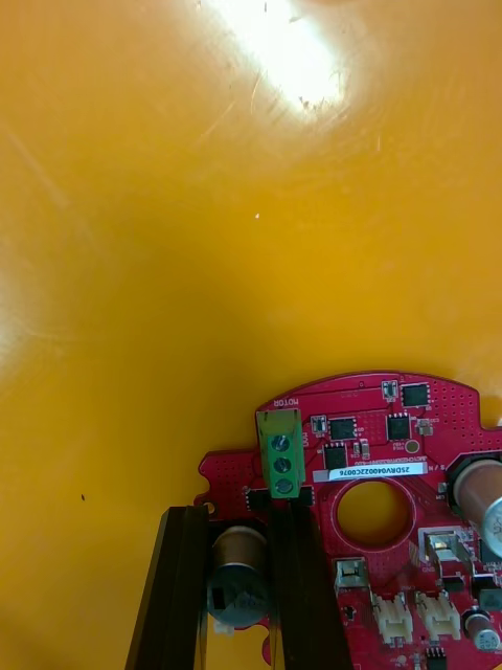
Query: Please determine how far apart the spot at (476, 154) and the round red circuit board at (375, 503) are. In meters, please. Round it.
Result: 0.09 m
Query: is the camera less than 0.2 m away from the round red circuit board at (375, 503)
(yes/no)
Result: yes
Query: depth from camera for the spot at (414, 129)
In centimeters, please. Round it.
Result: 9 cm
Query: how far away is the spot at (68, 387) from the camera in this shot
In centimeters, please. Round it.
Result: 10 cm
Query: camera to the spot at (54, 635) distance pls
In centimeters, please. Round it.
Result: 12 cm
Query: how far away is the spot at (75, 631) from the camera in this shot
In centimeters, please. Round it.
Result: 12 cm
